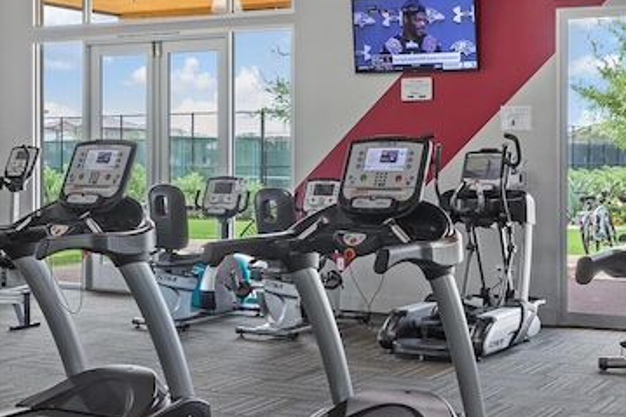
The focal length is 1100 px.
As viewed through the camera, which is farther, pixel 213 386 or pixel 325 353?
pixel 213 386

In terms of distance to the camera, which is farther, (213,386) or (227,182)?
(227,182)

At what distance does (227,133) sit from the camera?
9.57 meters

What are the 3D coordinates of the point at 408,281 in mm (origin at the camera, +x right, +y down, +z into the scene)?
(761, 581, 8703)

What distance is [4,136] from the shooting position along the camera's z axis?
1059cm

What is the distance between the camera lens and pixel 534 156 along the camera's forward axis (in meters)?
8.26

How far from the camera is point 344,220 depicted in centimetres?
453

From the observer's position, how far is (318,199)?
7982 mm

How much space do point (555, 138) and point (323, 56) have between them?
2.03 meters

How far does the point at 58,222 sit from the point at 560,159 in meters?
4.43

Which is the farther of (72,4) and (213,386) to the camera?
(72,4)

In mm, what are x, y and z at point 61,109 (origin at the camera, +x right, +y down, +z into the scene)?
(-2372, -939, 10434)

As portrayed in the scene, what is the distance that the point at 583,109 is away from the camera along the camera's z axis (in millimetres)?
8172

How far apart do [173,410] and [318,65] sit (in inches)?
189

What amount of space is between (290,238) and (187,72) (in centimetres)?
559

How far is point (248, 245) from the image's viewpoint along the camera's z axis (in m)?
4.28

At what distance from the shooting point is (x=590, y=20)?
8.11 metres

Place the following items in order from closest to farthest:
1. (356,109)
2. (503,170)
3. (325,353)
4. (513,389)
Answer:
(325,353) → (513,389) → (503,170) → (356,109)

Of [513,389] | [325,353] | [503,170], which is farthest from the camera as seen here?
[503,170]

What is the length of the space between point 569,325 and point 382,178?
4132mm

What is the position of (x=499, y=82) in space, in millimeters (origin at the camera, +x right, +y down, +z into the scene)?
(1419, -954, 8333)

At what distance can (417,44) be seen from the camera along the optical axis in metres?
8.54

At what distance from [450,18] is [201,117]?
2533 mm
